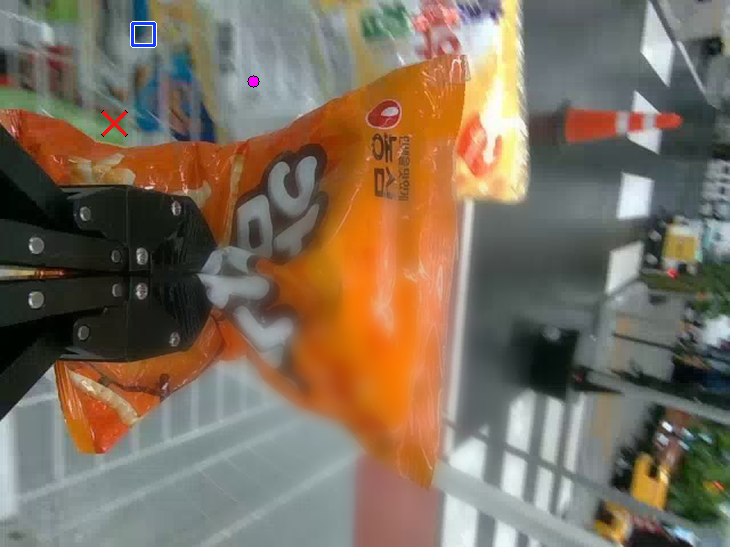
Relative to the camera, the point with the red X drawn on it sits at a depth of 18 in.
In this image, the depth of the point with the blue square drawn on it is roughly 17 in.
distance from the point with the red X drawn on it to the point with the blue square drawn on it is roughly 4 in
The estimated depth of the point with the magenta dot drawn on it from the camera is 12 in.
